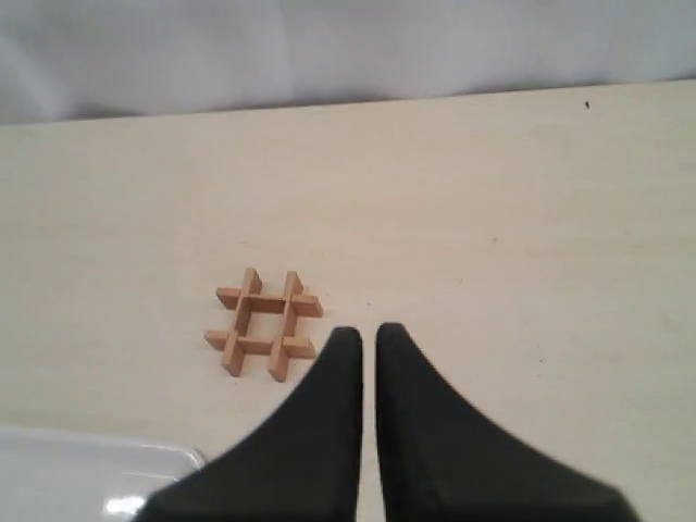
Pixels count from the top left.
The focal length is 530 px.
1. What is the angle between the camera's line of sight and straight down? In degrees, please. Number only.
32
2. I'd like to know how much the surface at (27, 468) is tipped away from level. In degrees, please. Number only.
0
